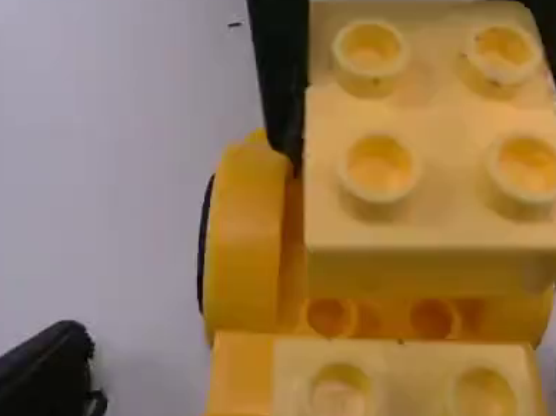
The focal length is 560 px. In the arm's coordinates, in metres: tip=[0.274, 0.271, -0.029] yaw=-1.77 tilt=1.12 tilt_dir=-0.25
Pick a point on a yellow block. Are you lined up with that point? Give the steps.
Yellow block: at (439, 103)
Spot straight below the gripper: (330, 350)
Offset right in the picture ≈ 0.010 m
Offset up in the picture ≈ 0.016 m
Picture right, in the arm's axes = (cos(yaw), sin(yaw)) = (cos(-1.77), sin(-1.77)) = (-0.198, -0.980)
Picture up, in the arm's axes = (-sin(yaw), cos(yaw)) = (0.980, -0.198)
Move = offset right × picture right + offset up × picture up = 0.010 × (-0.198, -0.980) + 0.016 × (0.980, -0.198) = (0.014, -0.013) m
Target = tip + move = (0.274, 0.271) + (0.014, -0.013) = (0.288, 0.258) m
Distance to move = √(0.014² + (-0.013)²) = 0.019 m
Lined up (within 0.02 m)? 0.019 < 0.02, so yes
